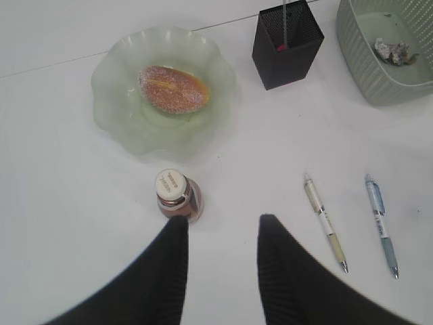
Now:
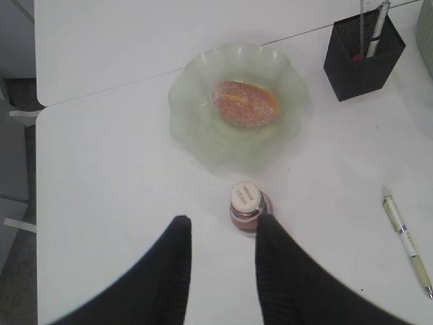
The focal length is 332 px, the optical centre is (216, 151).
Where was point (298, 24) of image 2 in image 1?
[227, 12]
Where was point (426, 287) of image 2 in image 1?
[341, 262]
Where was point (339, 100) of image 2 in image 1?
[266, 89]
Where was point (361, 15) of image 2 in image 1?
[284, 6]
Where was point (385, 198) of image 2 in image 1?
[306, 182]
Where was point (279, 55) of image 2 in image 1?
[208, 42]
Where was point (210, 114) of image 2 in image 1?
[138, 100]
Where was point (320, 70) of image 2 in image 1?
[248, 59]
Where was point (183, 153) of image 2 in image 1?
[109, 141]
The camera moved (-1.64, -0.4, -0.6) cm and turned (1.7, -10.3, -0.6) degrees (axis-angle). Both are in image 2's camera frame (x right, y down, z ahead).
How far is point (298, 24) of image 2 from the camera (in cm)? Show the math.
Same point in image 1: (227, 12)
Lens distortion: small
Without the rotation = (227, 12) rotated by (-1.7, 10.3, 0.6) degrees = (289, 21)
Disparity in x = 289 - 298 = -9 px, too small to triangulate
Depth by eye ≈ 60.9 cm
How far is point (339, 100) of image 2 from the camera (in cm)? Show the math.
Same point in image 1: (266, 89)
Lens distortion: small
Without the rotation = (266, 89) rotated by (-1.7, 10.3, 0.6) degrees = (330, 97)
Disparity in x = 330 - 339 = -9 px, too small to triangulate
Depth by eye ≈ 54.1 cm
